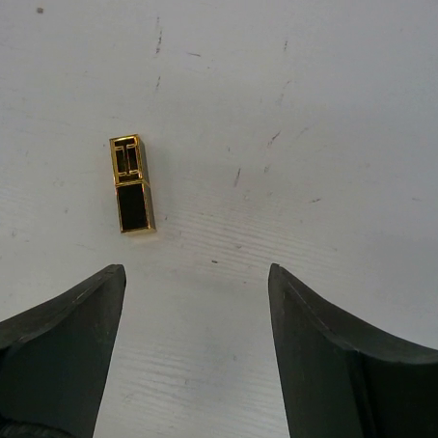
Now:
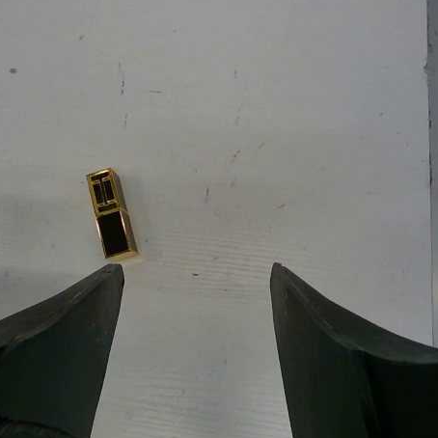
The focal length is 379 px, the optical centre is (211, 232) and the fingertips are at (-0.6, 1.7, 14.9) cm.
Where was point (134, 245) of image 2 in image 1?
[153, 222]
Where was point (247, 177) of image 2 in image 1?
[283, 163]
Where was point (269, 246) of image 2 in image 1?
[297, 242]
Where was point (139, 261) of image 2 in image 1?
[156, 240]
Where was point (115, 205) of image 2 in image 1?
[137, 176]
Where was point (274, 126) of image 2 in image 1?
[320, 111]
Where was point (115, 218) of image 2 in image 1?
[136, 191]
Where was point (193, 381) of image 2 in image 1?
[198, 372]
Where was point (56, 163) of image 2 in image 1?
[77, 121]
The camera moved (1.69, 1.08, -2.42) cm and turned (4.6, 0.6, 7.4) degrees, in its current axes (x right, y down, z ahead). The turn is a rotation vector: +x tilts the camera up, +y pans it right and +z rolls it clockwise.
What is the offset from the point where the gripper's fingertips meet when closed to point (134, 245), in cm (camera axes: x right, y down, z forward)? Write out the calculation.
Match in image 1: (153, 222)
Lens distortion: small
With the camera's turn undone = (153, 222) rotated by (-4.6, -0.6, -7.4) degrees = (150, 260)
Shift in x = 150 - 134 = 16 px
Pixels from centre = 150 - 211 = -61 px
Depth = (focal length * move right - pixels from centre * move ahead) / shift = (379 * 1.69 - (-61) * (-2.42)) / 16 = (640.51 - 147.62) / 16 = 492.89 / 16 = 30.8 cm
Right of the camera = (x - centre x) * depth / focal length = (134 - 211) * 30.8 / 379 = -6.3 cm
Down from the camera = (y - centre y) * depth / focal length = (245 - 232) * 30.8 / 379 = 1.1 cm
Offset = (right, down, depth) - fingertips = (-6.3, 1.1, 30.8) - (-0.6, 1.7, 14.9) = (-5.7, -0.6, 15.9) cm
Between the fingers? no
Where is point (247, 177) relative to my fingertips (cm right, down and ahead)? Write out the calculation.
Match in image 1: (283, 163)
Lens distortion: small
With the camera's turn undone = (283, 163) rotated by (-4.6, -0.6, -7.4) degrees = (271, 186)
Shift in x = 271 - 247 = 24 px
Pixels from centre = 271 - 211 = 60 px
Depth = (focal length * move right - pixels from centre * move ahead) / shift = (379 * 1.69 - 60 * (-2.42)) / 24 = (640.51 - (-145.2)) / 24 = 785.71 / 24 = 32.7 cm
Right of the camera = (x - centre x) * depth / focal length = (247 - 211) * 32.7 / 379 = 3.1 cm
Down from the camera = (y - centre y) * depth / focal length = (177 - 232) * 32.7 / 379 = -4.7 cm
Offset = (right, down, depth) - fingertips = (3.1, -4.7, 32.7) - (-0.6, 1.7, 14.9) = (3.7, -6.4, 17.8) cm
Between the fingers? no
